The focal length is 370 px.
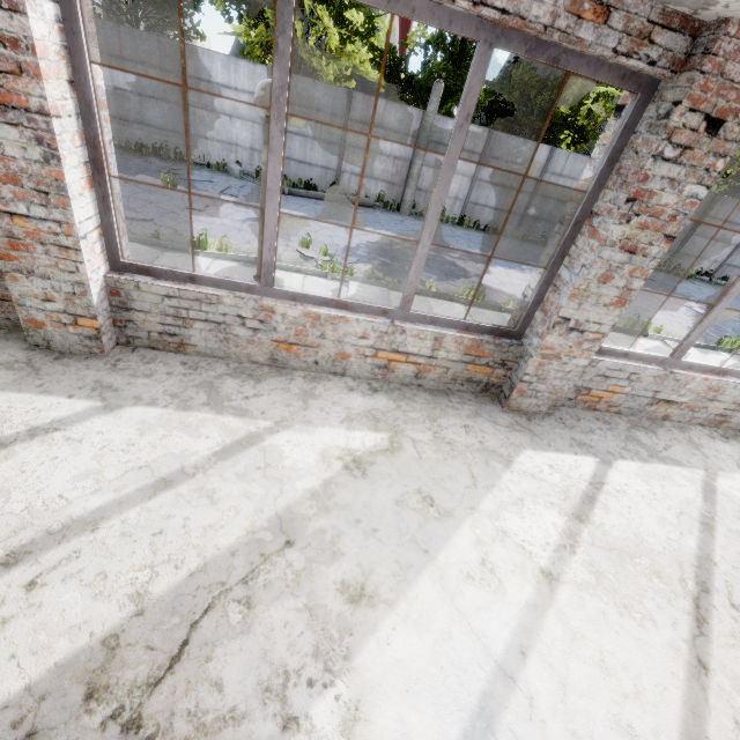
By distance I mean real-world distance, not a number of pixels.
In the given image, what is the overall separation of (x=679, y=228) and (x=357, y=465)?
3180mm

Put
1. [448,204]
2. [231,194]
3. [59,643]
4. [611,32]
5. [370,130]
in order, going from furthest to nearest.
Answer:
[448,204]
[370,130]
[231,194]
[611,32]
[59,643]

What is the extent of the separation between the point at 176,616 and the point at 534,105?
21913mm

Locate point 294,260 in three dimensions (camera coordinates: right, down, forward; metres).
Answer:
(-1.88, -2.71, 9.18)

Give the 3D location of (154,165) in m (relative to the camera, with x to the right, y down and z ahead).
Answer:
(-7.75, -7.34, 13.30)

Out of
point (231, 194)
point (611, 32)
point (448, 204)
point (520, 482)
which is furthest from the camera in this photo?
point (448, 204)

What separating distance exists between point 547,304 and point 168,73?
55.7 ft

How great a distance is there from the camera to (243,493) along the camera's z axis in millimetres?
2553

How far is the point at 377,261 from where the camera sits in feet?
34.3

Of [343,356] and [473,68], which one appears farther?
[343,356]

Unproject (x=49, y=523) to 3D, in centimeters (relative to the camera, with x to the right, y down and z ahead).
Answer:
(-185, 88, 213)

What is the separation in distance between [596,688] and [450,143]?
11.8ft

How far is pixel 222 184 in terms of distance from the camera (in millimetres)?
13016

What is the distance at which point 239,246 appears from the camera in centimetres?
912

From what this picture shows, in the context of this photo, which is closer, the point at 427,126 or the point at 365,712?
the point at 365,712

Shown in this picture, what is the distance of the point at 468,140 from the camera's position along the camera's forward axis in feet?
50.6

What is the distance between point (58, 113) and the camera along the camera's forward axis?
91.4 inches

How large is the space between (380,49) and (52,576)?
72.2ft

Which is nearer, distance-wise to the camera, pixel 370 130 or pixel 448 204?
pixel 370 130

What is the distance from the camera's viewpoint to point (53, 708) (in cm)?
157

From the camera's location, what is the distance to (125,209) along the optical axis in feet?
30.8

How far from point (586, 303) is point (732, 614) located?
2.52m

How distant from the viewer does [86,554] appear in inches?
80.6
